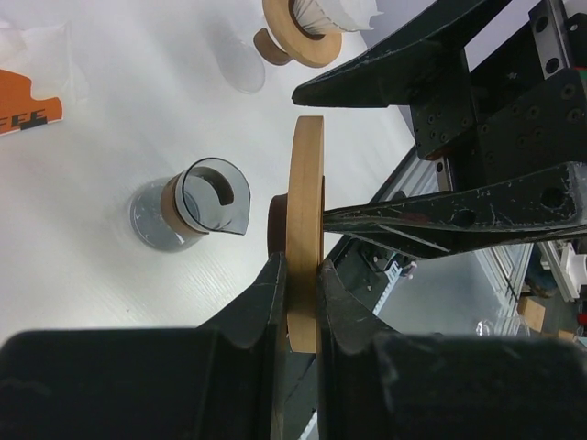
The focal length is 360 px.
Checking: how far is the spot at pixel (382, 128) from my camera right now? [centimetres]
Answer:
Close to 76.3 centimetres.
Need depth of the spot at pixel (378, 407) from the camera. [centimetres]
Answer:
The depth is 3.9 centimetres.
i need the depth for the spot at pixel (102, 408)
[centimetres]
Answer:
3.0 centimetres or so.
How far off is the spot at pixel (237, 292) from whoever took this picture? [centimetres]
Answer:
That's 48.0 centimetres.
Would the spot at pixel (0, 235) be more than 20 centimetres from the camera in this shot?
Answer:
Yes.
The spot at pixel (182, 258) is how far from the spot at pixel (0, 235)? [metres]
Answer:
The distance is about 0.177 metres.
